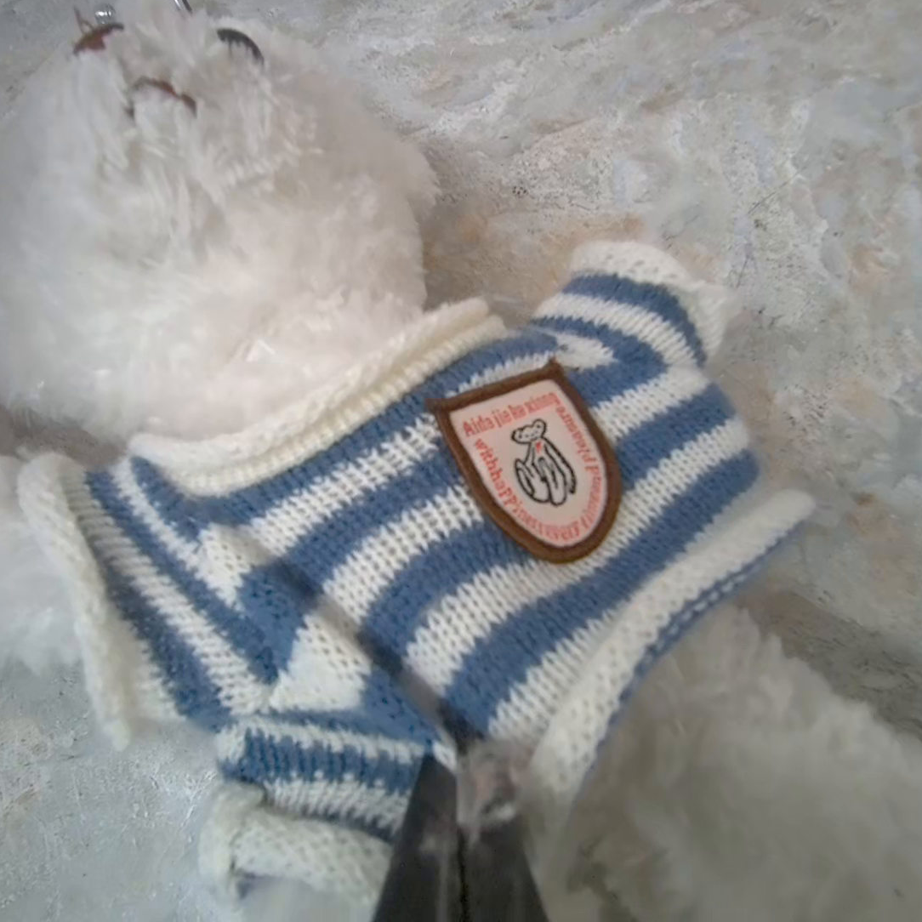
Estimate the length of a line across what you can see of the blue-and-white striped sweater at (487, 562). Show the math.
Physical size ≈ 13.6 cm
Opposite edges: (103, 717), (752, 456)
Apparent size = √((752 − 103)² + (717 − 456)²) = 700 px
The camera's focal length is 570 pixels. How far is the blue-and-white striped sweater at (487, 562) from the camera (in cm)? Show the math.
Depth = focal length × physical size ÷ apparent size = 570 × 13.6 ÷ 700 = 11.1 cm
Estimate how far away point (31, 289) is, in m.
0.14
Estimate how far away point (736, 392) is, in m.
0.19
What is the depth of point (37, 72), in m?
0.34
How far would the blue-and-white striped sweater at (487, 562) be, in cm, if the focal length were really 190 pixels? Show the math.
Depth = focal length × physical size ÷ apparent size = 190 × 13.6 ÷ 700 = 3.7 cm
